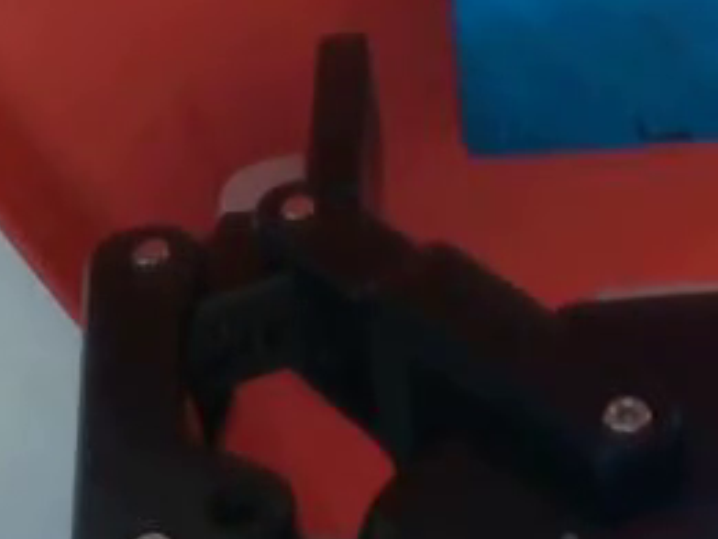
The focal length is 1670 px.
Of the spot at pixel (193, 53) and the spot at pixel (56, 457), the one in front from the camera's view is the spot at pixel (193, 53).
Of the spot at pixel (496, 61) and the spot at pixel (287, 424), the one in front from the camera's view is the spot at pixel (496, 61).
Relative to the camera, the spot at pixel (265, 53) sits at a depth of 11.7 inches.
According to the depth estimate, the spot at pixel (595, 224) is 12.8 inches from the camera.
